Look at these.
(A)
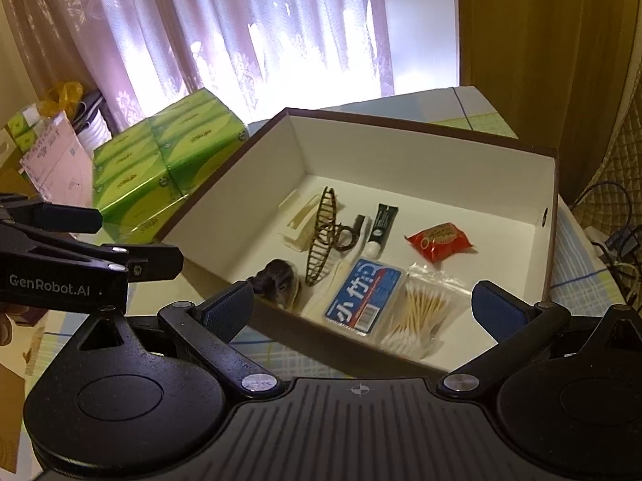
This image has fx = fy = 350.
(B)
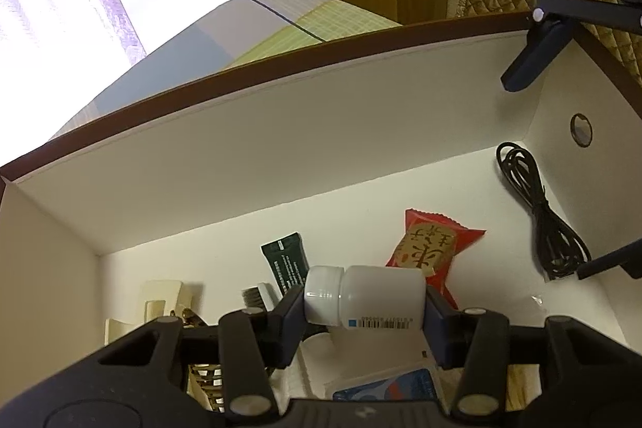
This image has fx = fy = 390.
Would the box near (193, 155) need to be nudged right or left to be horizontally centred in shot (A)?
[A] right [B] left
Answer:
[A]
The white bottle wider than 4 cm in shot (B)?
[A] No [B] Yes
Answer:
[A]
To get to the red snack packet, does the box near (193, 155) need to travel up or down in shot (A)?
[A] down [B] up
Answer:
[A]
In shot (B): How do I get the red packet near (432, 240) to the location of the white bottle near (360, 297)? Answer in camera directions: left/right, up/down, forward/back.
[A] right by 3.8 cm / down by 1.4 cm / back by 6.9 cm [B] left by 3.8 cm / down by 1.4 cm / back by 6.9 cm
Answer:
[B]
